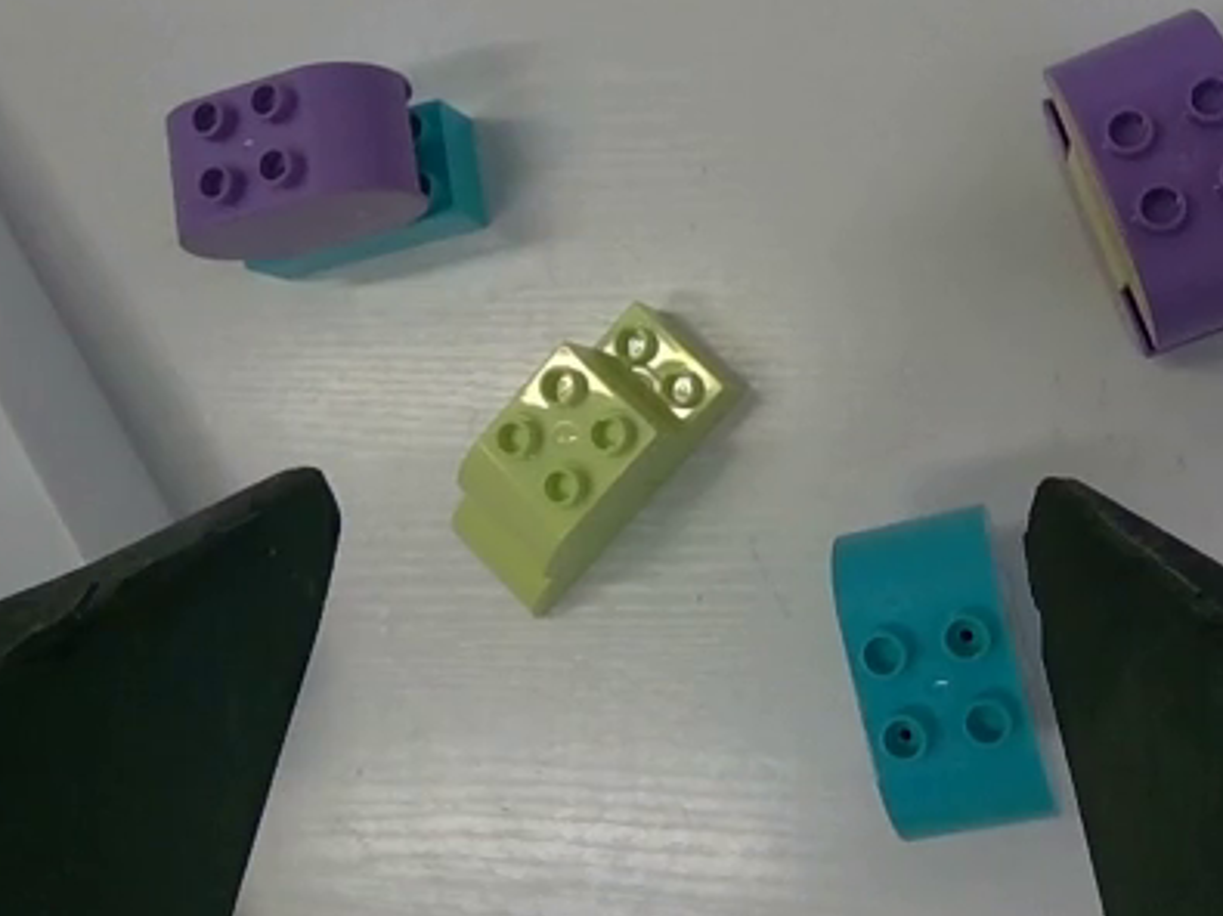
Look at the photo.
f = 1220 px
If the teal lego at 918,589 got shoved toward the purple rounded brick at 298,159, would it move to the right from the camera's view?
no
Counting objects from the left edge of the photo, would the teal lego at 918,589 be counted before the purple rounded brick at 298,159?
no
